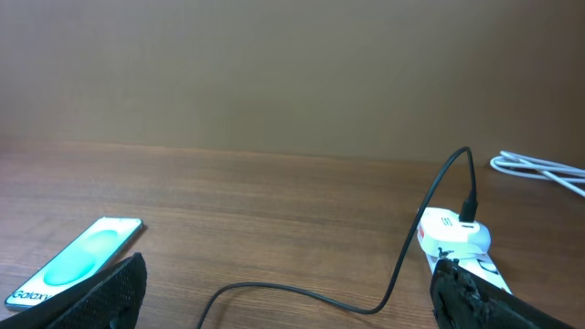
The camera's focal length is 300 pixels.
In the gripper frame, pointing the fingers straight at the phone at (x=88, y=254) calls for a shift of 0.243 metres left and 0.174 metres down.
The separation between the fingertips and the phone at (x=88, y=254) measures 0.360 metres.
